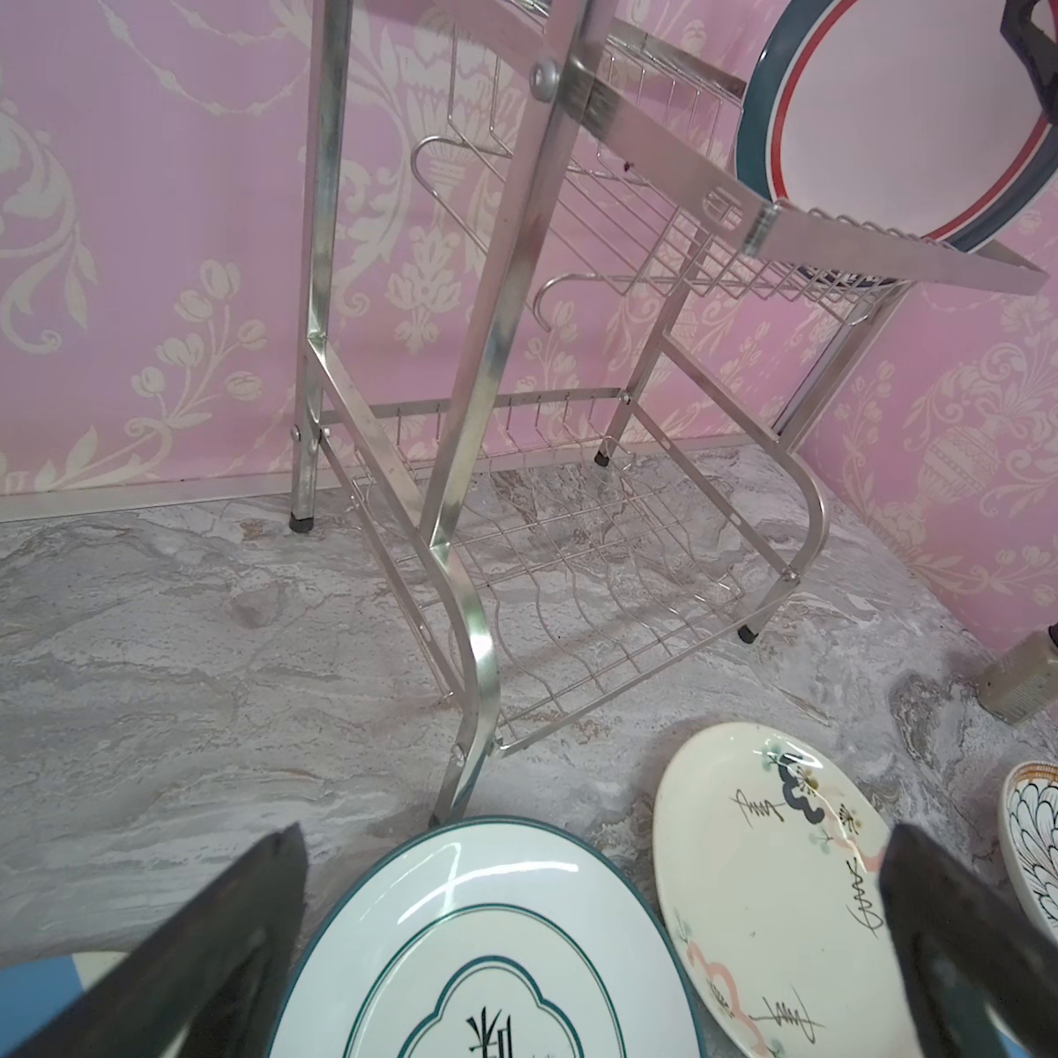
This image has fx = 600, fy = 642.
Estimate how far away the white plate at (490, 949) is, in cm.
30.1
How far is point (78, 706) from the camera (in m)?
0.31
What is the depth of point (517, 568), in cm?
49.3
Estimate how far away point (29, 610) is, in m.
0.33
